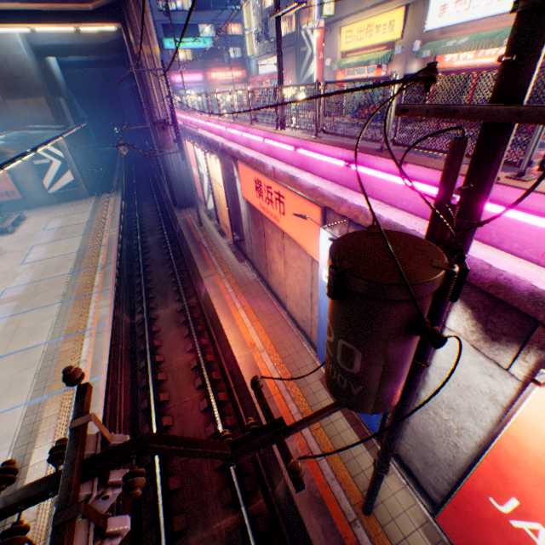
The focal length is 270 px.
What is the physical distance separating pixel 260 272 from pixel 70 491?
12579mm

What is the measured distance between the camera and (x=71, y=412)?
891 centimetres

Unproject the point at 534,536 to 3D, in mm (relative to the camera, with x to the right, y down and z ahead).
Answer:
(3239, 3271, 3371)

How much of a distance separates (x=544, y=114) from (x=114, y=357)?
13481mm

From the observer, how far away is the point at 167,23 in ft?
136

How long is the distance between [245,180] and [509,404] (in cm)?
1064

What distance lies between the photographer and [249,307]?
12555 mm

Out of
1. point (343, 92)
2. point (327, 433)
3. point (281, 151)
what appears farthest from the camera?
point (281, 151)

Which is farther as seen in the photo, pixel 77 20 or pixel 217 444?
pixel 77 20

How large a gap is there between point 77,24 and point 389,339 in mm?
25466

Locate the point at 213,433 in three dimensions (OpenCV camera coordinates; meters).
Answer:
(-1.99, 5.43, 9.16)

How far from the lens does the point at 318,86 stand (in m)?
6.73

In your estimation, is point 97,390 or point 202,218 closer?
point 97,390

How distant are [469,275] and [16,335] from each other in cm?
1658

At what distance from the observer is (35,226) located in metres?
23.3

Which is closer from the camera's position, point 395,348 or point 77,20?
point 395,348

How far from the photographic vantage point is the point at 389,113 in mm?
5121

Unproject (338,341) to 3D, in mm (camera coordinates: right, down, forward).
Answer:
(576, 598, 2377)

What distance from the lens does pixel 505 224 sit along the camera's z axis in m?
3.57

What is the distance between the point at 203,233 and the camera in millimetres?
19578

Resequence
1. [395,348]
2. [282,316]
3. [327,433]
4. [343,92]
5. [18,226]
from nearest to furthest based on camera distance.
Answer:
[395,348]
[343,92]
[327,433]
[282,316]
[18,226]

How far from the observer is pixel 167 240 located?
21.6 m

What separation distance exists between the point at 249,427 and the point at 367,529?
18.7 feet
